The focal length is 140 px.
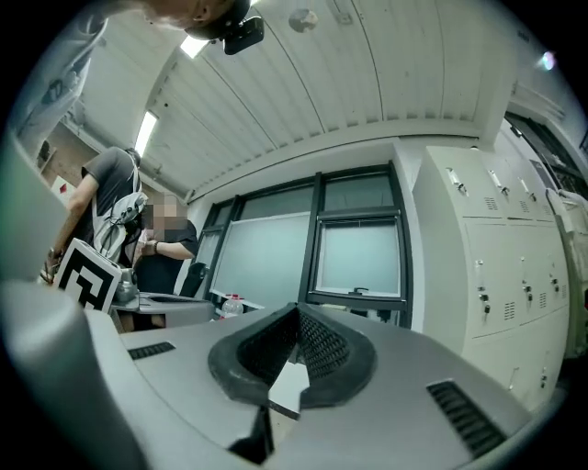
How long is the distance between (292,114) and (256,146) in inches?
28.16

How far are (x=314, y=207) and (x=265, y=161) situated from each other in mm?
1109

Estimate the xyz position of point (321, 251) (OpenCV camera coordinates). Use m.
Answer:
(0.254, 0.165, 1.407)

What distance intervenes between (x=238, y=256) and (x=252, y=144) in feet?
5.434

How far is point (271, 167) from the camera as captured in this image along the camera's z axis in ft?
6.064

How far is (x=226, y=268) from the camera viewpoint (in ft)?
6.482

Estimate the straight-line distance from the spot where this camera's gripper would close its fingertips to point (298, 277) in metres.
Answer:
1.360

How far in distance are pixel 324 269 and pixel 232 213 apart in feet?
6.301

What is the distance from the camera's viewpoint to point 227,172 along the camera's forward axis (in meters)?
2.316

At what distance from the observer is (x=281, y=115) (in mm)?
1326

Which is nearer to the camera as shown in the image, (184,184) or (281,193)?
(281,193)

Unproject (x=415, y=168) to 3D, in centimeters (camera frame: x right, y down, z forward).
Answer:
(104.1, -59.1, 91.7)

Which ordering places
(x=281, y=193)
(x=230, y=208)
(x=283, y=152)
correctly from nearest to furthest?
(x=283, y=152)
(x=281, y=193)
(x=230, y=208)

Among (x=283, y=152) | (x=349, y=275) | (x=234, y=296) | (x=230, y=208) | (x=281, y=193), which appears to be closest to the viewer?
(x=349, y=275)

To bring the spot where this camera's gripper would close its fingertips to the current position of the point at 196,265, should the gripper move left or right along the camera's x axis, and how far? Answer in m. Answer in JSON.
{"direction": "left", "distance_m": 1.156}

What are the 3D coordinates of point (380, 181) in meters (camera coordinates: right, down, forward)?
(1.028, -0.669, 1.476)

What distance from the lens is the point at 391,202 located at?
1.334 m

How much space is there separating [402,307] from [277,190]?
2149 millimetres

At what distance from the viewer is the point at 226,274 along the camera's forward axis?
1926 mm

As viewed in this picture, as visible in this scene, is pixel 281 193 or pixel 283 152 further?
pixel 281 193

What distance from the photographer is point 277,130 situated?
1525 millimetres

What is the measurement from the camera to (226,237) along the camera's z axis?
223.7 cm

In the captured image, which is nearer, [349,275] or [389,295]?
[389,295]

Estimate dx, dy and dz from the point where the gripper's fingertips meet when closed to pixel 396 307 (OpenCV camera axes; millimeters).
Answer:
(790, 505, 772)

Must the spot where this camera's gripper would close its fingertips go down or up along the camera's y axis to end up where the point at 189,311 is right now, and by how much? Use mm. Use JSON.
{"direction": "down", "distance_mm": 38}

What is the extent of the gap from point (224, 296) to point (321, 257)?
1480mm

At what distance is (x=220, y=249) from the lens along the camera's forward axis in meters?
2.153
